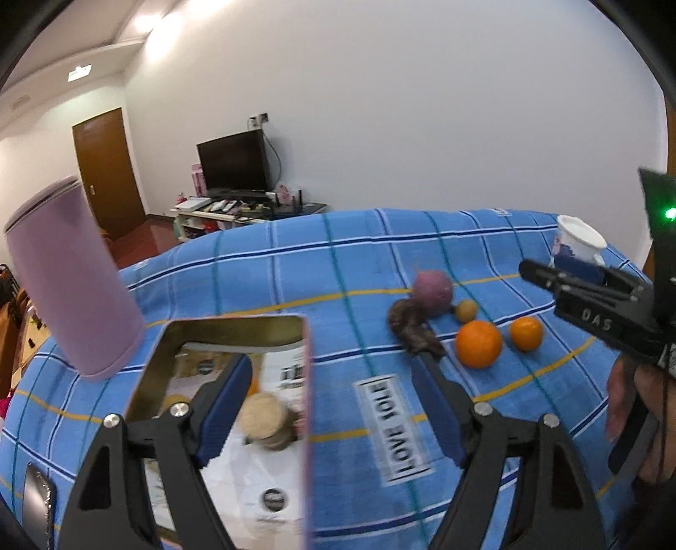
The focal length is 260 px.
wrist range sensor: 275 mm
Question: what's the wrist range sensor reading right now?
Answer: 275 mm

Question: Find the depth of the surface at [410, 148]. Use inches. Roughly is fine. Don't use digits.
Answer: forty-five inches

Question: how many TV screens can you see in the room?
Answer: just one

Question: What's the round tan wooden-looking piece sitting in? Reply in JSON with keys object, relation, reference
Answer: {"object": "round tan wooden-looking piece", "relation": "in", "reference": "rectangular tray"}

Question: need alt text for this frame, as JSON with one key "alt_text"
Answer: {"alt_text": "Two black grippers over a table with a blue checked cloth, fruit and a metal tray, with a TV in the background"}

